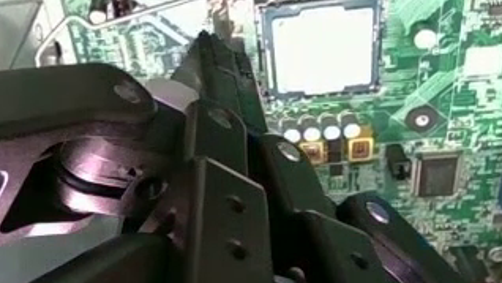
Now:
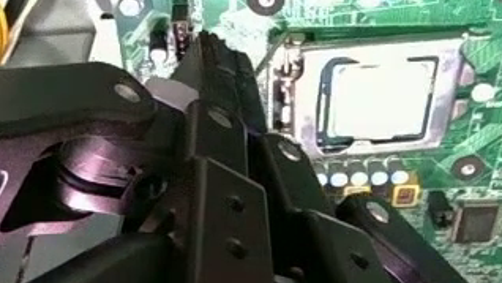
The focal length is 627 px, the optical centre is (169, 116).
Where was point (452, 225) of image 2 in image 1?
[412, 178]
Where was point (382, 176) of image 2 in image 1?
[335, 130]
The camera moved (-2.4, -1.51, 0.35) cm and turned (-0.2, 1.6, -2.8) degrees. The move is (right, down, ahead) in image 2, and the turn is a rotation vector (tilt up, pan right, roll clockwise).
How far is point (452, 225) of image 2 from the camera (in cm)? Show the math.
Same point in image 1: (412, 178)
Lens distortion: small
Without the rotation = (412, 178) rotated by (0.2, -1.6, 2.8) degrees = (389, 186)
Shift in x = 389 - 452 = -63 px
Pixels from centre = 389 - 169 = 220 px
Depth = (focal length * move right - pixels from centre * move ahead) / shift = (627 * (-2.4) - 220 * 0.35) / (-63) = (-1504.8 - 77) / (-63) = -1581.8 / (-63) = 25.1 cm
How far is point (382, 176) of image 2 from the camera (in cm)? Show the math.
Same point in image 1: (335, 130)
Lens distortion: small
Without the rotation = (335, 130) rotated by (0.2, -1.6, 2.8) degrees = (316, 135)
Shift in x = 316 - 382 = -66 px
Pixels from centre = 316 - 169 = 147 px
Depth = (focal length * move right - pixels from centre * move ahead) / shift = (627 * (-2.4) - 147 * 0.35) / (-66) = (-1504.8 - 51.45) / (-66) = -1556.25 / (-66) = 23.6 cm
